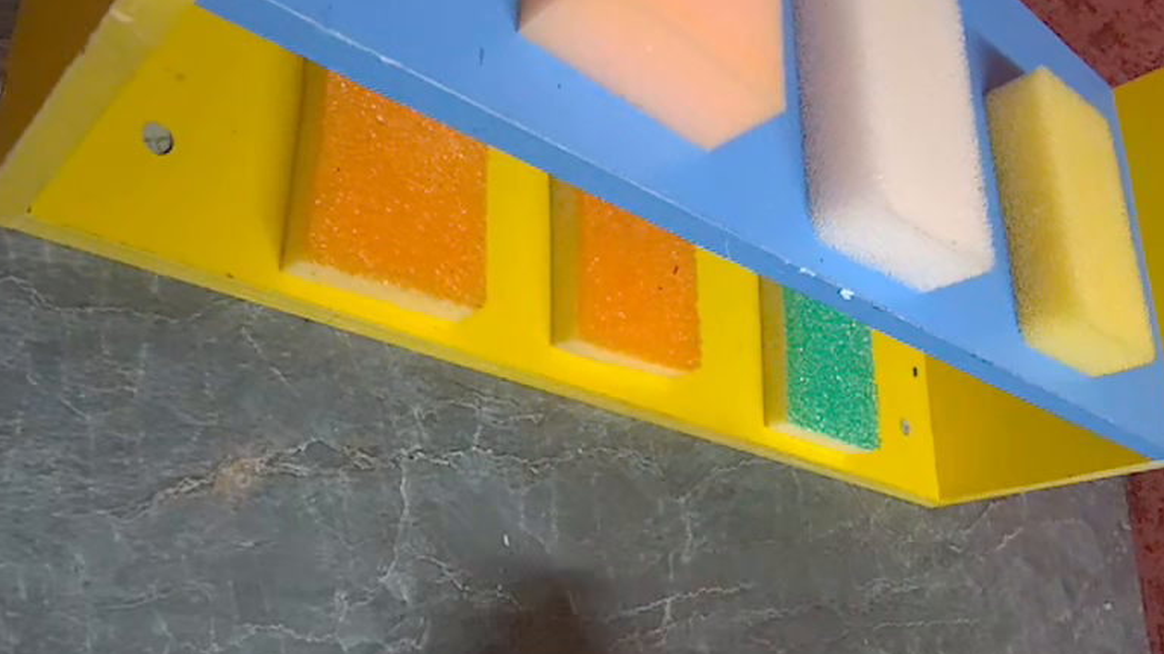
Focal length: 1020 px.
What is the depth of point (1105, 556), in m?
0.761
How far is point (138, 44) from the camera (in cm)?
22.1
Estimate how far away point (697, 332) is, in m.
0.450
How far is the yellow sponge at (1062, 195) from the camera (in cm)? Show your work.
Actual size: about 12.1 cm
Edges: (1042, 71), (1093, 374)
Size in the image = sqrt((1093 - 1042)^2 + (374 - 71)^2) = 307 px
Distance = focal length * actual size / size in the image = 1020 * 12.1 / 307 = 40.2 cm
